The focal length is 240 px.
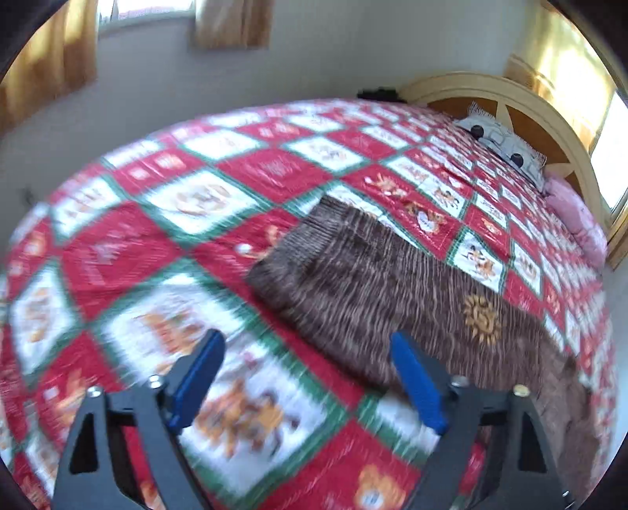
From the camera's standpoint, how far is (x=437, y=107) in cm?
114.6

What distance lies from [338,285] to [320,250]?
3.1 centimetres

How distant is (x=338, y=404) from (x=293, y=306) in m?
0.065

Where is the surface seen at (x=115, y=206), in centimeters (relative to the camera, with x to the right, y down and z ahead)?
(-18.2, -5.8, 17.0)

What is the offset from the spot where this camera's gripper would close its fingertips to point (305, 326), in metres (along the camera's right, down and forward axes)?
(0.000, 0.002, 0.012)

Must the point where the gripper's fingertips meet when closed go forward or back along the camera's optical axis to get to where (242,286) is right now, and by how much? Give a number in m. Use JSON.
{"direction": "forward", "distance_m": 0.023}

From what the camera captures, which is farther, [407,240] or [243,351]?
[407,240]

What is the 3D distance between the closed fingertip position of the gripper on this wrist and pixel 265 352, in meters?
0.028

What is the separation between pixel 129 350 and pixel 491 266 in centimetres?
36.6

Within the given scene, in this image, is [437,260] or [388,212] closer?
[437,260]

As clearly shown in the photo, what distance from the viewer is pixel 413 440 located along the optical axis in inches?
4.37

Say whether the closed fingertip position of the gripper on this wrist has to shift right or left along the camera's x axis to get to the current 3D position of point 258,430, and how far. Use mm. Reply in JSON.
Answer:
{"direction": "left", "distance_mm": 25}

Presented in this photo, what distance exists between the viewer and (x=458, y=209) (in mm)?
298

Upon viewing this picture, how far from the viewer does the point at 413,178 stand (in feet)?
1.041

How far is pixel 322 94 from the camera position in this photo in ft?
4.465

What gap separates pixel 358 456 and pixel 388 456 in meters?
0.021

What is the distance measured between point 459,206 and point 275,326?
0.328 m

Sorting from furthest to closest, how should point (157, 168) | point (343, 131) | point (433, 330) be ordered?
point (343, 131)
point (157, 168)
point (433, 330)

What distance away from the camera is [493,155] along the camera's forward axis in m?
0.807

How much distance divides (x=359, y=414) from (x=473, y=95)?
1747mm

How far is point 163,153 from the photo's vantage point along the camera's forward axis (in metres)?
0.238

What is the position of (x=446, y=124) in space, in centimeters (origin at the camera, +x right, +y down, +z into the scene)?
(64.5, -66.0, 82.4)

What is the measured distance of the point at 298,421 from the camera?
11.1 cm

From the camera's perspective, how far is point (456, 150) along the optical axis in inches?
21.88

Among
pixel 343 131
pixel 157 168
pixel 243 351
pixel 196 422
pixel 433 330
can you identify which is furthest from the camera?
pixel 343 131

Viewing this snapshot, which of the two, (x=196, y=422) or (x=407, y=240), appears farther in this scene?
(x=407, y=240)

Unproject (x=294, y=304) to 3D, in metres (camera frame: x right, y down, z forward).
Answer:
(-0.007, 0.023, 0.146)
